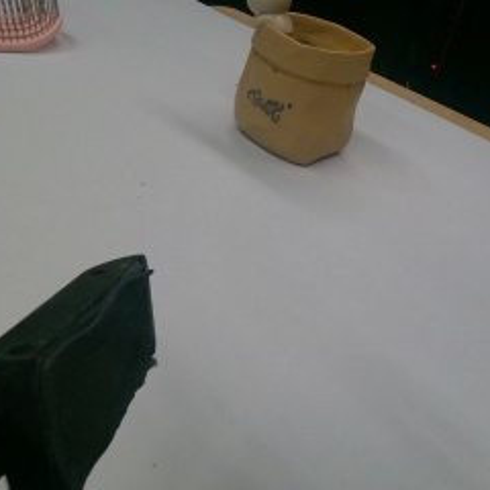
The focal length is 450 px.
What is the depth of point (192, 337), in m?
0.174
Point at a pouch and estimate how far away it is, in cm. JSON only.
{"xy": [301, 96], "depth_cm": 26.9}
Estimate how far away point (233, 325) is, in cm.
18.2
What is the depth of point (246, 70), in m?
0.291
